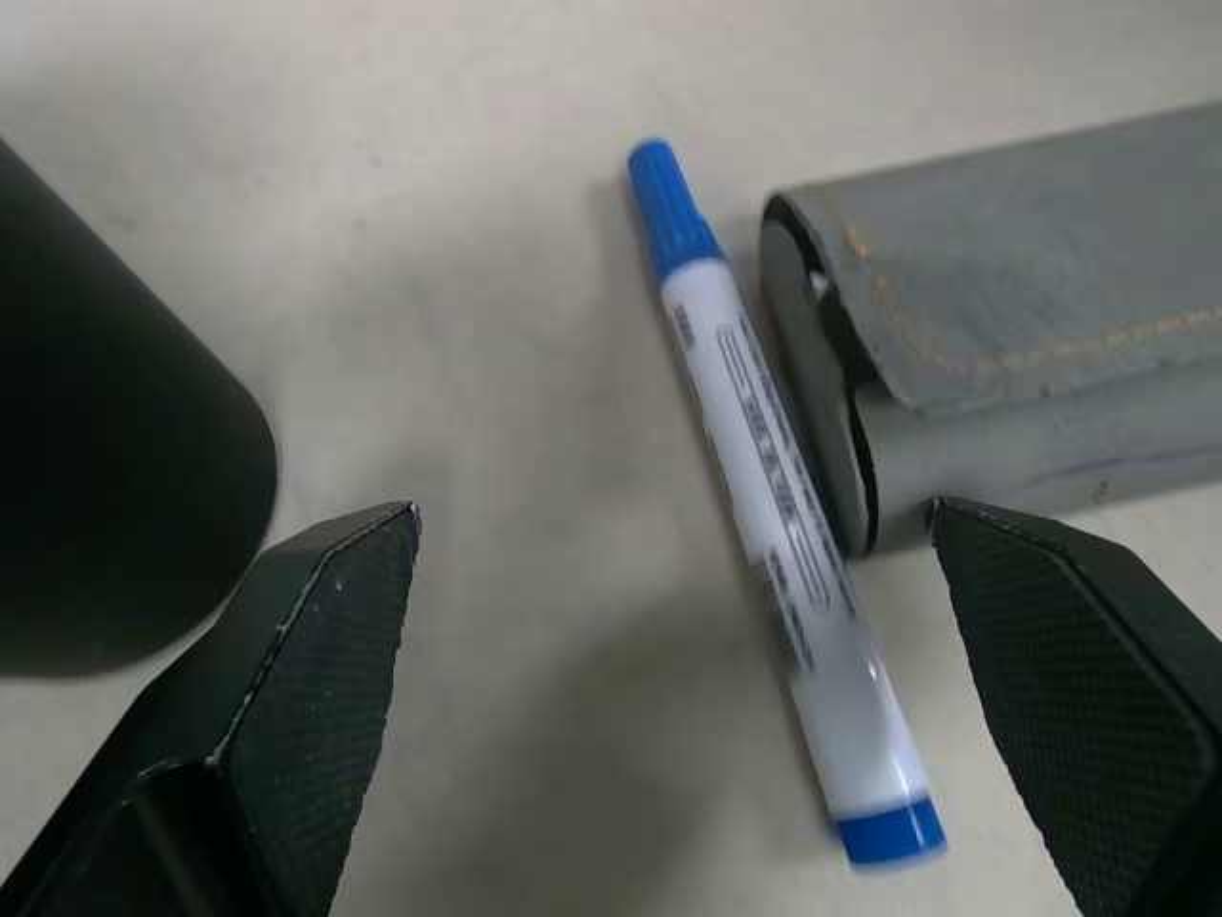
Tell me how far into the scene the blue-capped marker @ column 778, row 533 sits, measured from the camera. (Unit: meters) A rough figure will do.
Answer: 0.11 meters
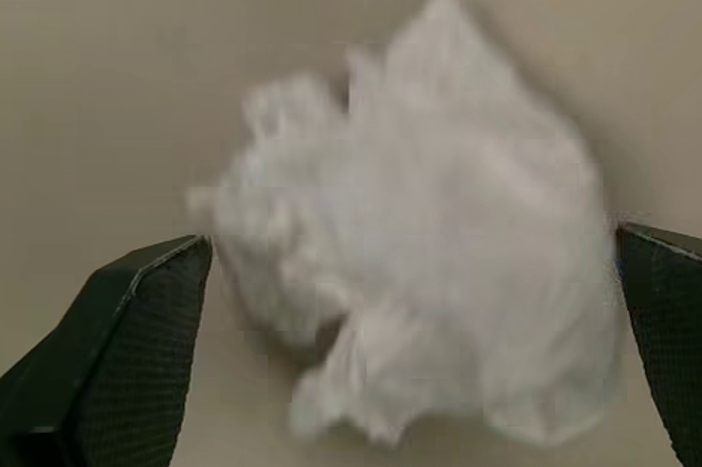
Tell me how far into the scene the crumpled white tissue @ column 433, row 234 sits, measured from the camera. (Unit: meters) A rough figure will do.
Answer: 0.10 meters
